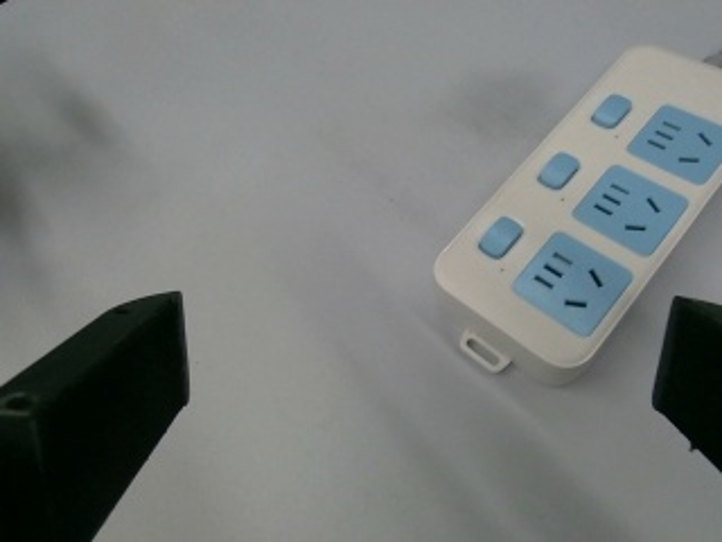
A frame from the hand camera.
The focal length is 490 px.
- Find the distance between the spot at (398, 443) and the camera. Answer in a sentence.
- The z-distance from the camera to the spot at (398, 443) is 200 mm.
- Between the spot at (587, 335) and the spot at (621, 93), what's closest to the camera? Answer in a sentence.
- In this photo, of the spot at (587, 335) and the spot at (621, 93), the one closer to the camera is the spot at (587, 335).
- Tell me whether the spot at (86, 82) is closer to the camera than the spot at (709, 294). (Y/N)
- N
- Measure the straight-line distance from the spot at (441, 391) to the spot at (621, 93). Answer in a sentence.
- The 3D distance between the spot at (441, 391) and the spot at (621, 93) comes to 160 mm.
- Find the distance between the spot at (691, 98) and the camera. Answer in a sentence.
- The distance from the camera to the spot at (691, 98) comes out to 216 mm.
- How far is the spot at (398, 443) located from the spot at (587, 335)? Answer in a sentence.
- A straight line from the spot at (398, 443) to the spot at (587, 335) would be 85 mm long.
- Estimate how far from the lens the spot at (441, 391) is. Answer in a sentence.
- In camera coordinates, the spot at (441, 391) has a depth of 206 mm.
